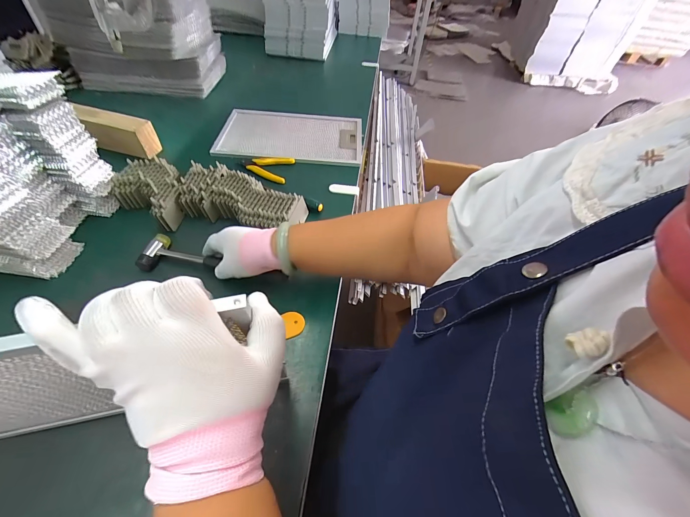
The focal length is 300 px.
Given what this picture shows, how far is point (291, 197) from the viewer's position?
1.687 ft

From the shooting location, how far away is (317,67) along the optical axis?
1.056 meters

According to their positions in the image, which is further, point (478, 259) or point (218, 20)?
point (218, 20)

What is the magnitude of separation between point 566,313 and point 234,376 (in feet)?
0.640

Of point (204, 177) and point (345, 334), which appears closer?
point (204, 177)

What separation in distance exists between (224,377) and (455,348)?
157mm

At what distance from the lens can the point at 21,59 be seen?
2.426 feet

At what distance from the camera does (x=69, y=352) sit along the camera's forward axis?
0.547 ft

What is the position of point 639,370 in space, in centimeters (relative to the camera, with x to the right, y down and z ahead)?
(13.4, 5.1, 13.5)

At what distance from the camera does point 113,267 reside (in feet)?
1.807

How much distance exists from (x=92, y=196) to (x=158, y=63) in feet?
1.573

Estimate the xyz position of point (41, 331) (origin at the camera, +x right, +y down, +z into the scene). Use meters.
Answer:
(-0.167, 0.040, 0.163)

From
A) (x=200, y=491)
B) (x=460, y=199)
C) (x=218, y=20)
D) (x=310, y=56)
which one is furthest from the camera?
(x=218, y=20)

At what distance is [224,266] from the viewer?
416 mm

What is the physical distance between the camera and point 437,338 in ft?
0.765

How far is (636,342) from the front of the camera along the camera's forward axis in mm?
140

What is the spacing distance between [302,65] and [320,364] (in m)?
1.063

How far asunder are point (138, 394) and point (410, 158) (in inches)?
38.27

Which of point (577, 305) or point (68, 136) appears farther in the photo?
point (68, 136)

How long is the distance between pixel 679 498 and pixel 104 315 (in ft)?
0.849

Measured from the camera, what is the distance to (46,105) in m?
0.418

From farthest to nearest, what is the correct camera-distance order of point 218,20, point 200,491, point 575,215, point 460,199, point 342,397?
point 218,20, point 342,397, point 460,199, point 575,215, point 200,491

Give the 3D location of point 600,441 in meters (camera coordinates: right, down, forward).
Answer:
(0.110, 0.079, 0.128)
